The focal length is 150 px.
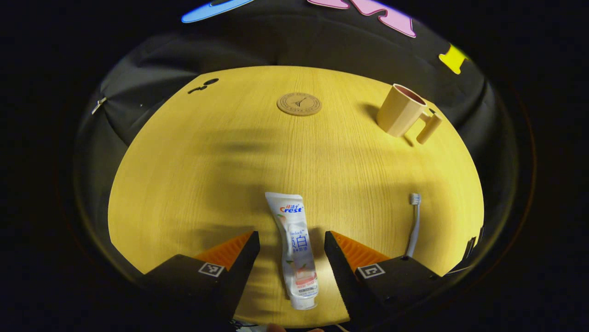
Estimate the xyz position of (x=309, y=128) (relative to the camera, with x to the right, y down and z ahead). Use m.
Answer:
(0.026, -0.078, 0.235)

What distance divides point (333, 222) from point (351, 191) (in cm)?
5.3

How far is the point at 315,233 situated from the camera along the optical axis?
151 mm

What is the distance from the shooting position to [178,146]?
7.72 inches

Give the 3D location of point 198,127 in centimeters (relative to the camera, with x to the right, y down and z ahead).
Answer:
(-17.7, -8.8, 22.0)

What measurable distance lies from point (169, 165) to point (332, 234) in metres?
0.257

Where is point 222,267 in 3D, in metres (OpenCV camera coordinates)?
(-0.044, 0.067, 0.062)

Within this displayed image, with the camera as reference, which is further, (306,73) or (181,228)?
(306,73)

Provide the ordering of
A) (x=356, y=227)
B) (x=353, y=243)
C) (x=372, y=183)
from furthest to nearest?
(x=372, y=183) > (x=356, y=227) > (x=353, y=243)

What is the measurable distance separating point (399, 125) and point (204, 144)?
0.346m

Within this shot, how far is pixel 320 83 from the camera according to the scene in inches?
12.95

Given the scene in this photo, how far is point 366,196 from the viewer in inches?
7.02

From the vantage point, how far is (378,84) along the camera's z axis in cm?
39.5

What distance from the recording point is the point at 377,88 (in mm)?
370

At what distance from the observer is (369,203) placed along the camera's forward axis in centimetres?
17.3

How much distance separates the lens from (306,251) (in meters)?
0.123

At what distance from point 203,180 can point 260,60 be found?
0.495 metres

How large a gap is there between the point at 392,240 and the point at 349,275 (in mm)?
129

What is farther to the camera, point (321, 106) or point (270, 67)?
point (270, 67)

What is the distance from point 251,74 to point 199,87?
0.163 meters

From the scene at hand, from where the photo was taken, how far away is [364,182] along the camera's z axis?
189 mm

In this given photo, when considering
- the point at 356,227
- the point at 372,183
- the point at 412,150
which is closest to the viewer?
the point at 356,227

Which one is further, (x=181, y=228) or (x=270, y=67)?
(x=270, y=67)
